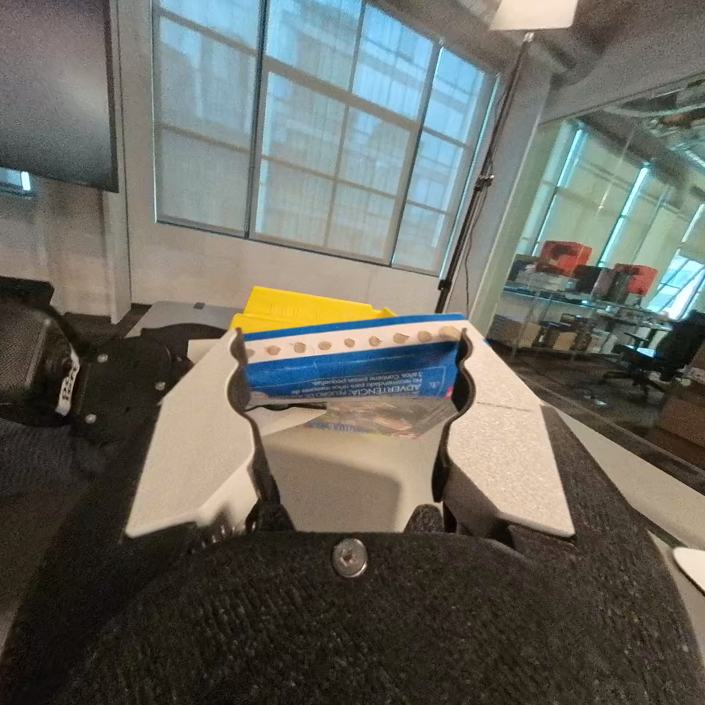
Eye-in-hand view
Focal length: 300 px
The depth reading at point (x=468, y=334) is 12.1 cm.
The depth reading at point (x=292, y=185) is 273.2 cm.
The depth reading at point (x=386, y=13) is 250.7 cm.
